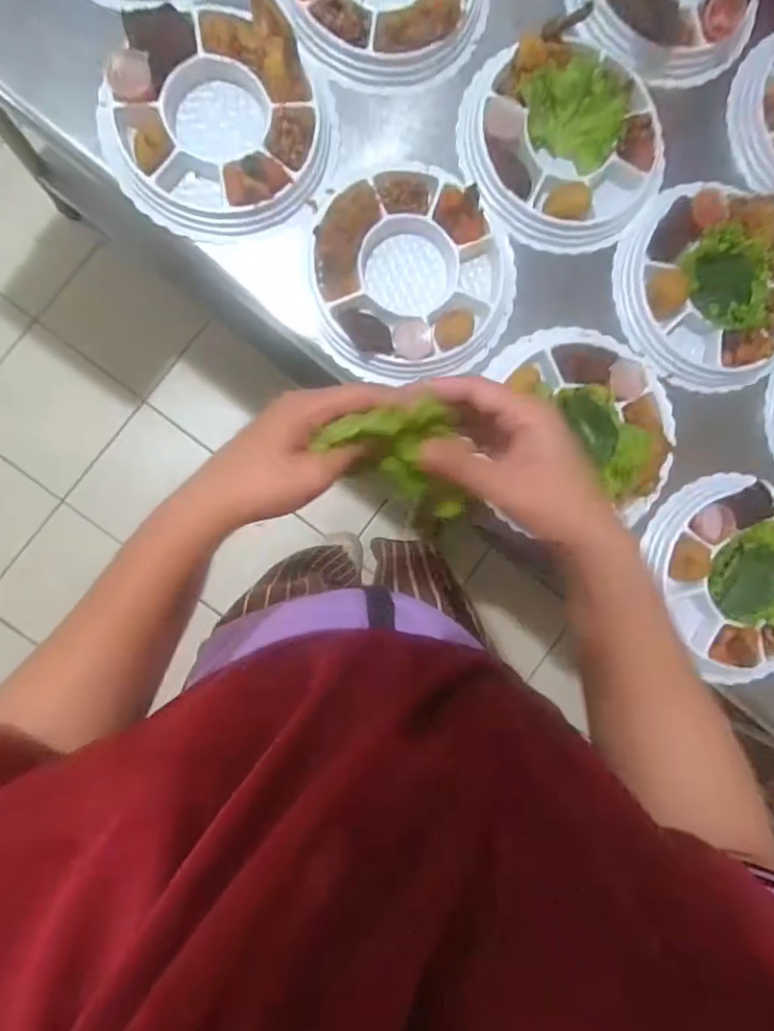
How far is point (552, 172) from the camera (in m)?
0.556
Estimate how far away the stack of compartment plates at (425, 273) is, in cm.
56.8
